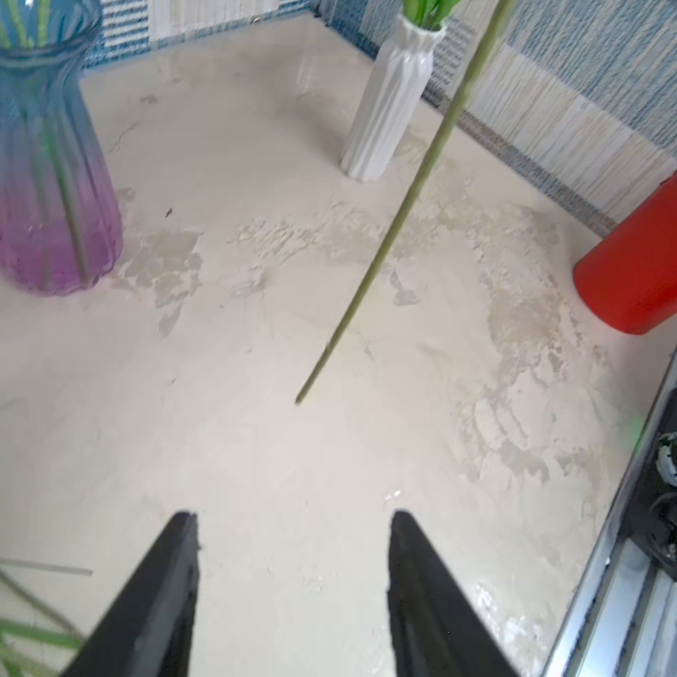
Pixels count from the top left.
Considering only the image's vertical axis, to reach the white vase, which way does the red cup need to move?
Up

Where is the red cup relative to the white vase in the image, left or right?
Right

Is the white vase too big across to fit between gripper fingers set to 96 millimeters?
No

